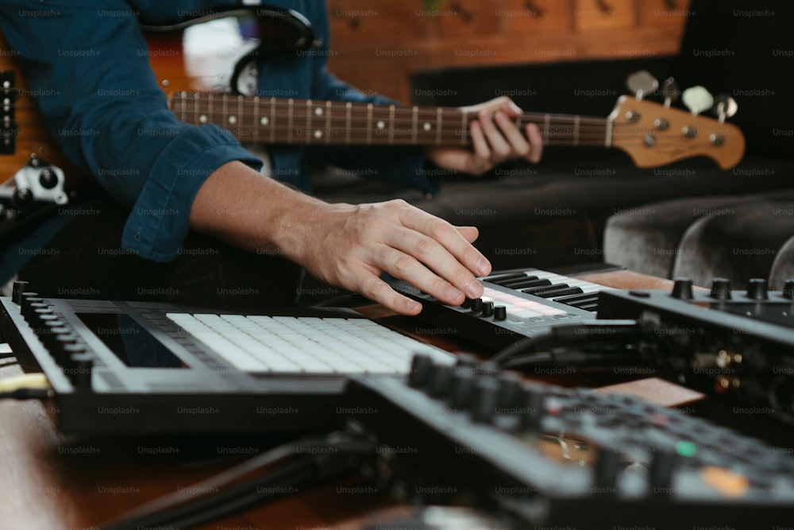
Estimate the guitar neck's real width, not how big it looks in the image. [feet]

0.2

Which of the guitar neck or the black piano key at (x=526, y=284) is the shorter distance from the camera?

black piano key

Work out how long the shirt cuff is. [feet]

0.5

